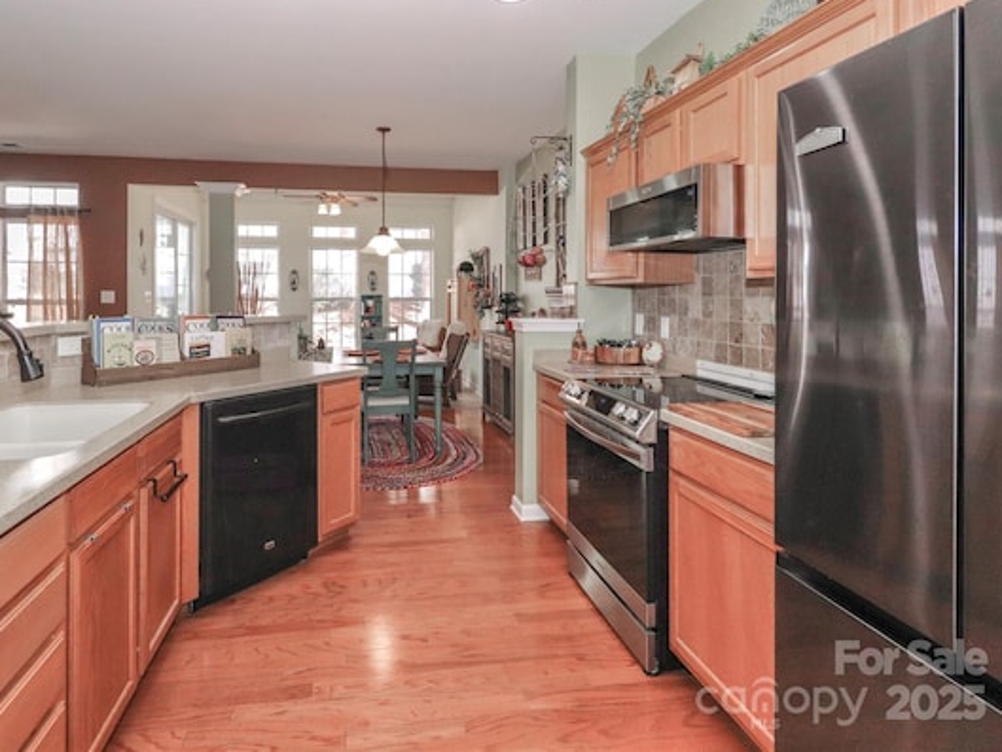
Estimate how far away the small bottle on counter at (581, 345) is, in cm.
328.5
